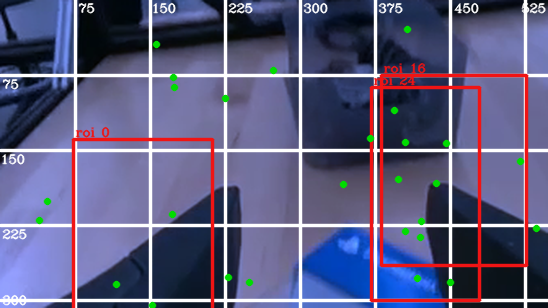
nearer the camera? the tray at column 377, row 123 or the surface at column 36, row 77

The closer one is the tray at column 377, row 123.

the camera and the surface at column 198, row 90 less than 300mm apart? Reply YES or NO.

NO.

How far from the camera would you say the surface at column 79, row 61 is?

Maybe 734mm.

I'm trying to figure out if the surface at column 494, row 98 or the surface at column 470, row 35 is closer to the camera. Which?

The surface at column 494, row 98, by the look of it.

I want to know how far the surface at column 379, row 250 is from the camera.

It's 223mm away.

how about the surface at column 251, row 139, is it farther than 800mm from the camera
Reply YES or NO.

NO.

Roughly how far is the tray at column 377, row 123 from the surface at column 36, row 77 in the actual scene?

Close to 548mm.

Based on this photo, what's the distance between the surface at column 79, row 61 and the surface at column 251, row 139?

Approximately 379mm.

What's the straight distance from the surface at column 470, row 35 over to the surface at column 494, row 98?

roughly 180mm

